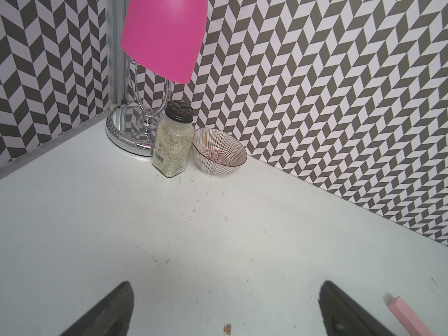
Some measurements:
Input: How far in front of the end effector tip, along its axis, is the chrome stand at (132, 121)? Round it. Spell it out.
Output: Thirty-four centimetres
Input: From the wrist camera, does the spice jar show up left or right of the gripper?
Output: Left
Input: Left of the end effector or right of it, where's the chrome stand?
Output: Left
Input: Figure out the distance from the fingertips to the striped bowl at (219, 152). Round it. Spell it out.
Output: Thirty-four centimetres
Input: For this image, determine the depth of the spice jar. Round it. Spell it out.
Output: Twenty-nine centimetres
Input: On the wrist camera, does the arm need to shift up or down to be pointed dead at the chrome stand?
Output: Up
